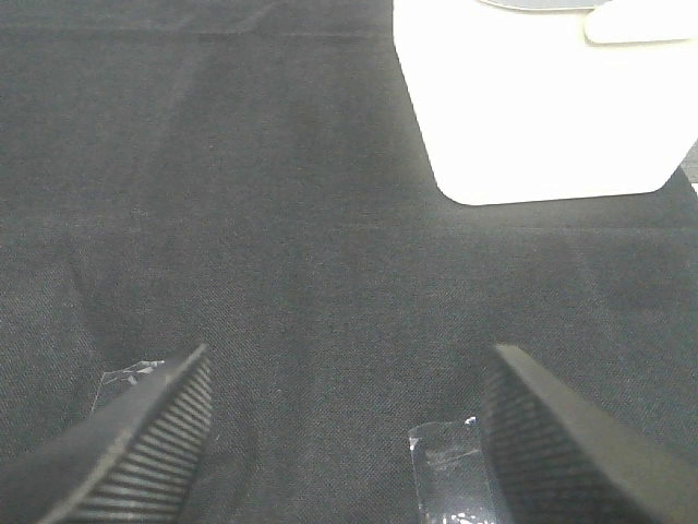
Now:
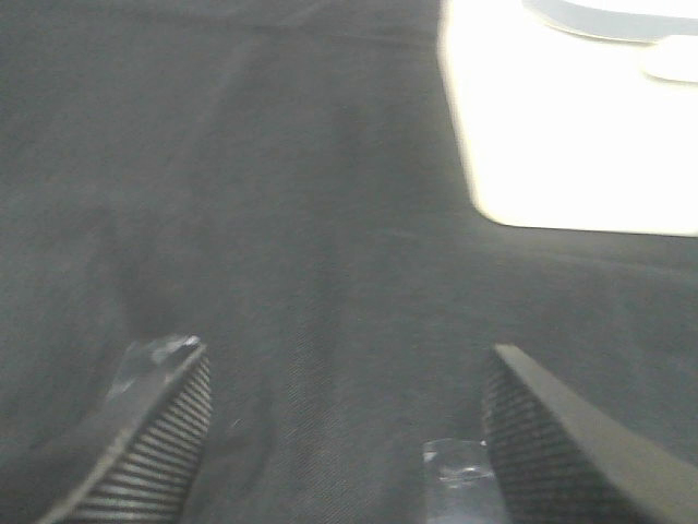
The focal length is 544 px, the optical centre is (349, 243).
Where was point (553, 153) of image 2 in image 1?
[509, 130]
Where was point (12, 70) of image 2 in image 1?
out of view
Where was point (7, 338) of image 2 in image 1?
out of view
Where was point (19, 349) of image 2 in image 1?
out of view
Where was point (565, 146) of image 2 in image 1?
[519, 122]
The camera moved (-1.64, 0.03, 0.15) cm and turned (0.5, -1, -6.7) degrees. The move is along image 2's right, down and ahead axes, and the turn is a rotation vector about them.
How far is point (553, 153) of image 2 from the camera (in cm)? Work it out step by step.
In image 1: (509, 130)
Lens distortion: small
With the camera's turn undone = (509, 130) rotated by (-0.5, 1, 6.7) degrees = (531, 154)
Disparity in x = 531 - 553 = -22 px
Pixels from centre = 531 - 349 = 182 px
Depth = (focal length * move right - pixels from centre * move ahead) / disparity = (544 * (-1.64) - 182 * 0.15) / (-22) = (-892.16 - 27.3) / (-22) = -919.46 / (-22) = 41.8 cm
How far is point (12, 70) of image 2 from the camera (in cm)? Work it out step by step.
In image 1: out of view, so can't triangulate
Depth by eye ≈ 46.8 cm
